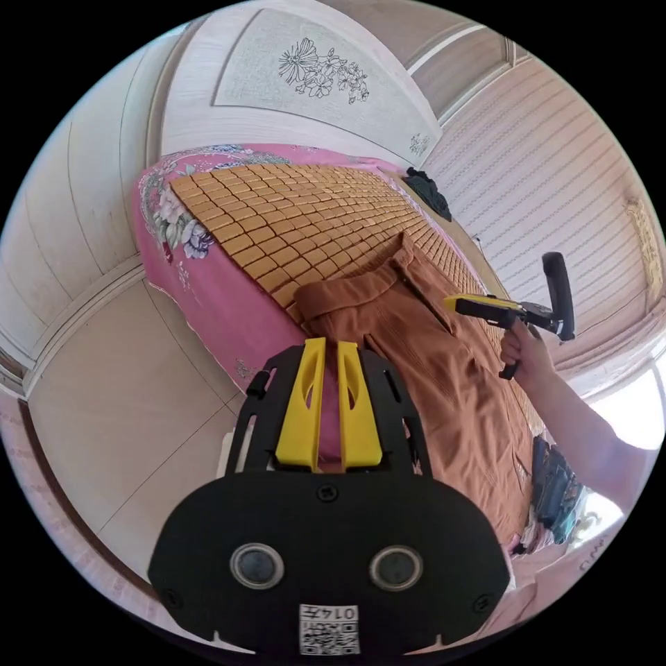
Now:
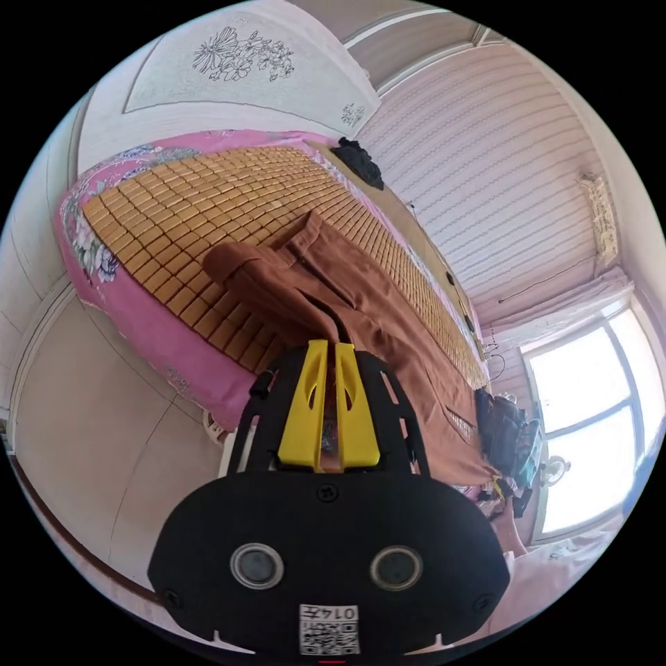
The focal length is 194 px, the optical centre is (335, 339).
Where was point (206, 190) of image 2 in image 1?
[305, 195]
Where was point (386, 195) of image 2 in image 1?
[455, 227]
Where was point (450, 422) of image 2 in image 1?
[515, 468]
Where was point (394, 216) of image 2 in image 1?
[464, 248]
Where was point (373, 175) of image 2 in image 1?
[441, 206]
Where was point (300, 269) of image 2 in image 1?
[400, 287]
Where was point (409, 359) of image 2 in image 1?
[495, 394]
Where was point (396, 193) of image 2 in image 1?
[462, 226]
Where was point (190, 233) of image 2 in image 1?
[295, 231]
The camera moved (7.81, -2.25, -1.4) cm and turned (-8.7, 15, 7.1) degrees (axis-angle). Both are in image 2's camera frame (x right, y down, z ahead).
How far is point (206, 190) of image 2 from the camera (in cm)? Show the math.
In image 1: (305, 195)
Lens distortion: too large to triangulate
Depth ~ 25.3 cm
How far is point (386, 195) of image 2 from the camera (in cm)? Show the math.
In image 1: (455, 227)
Lens distortion: too large to triangulate
Depth ~ 117.4 cm
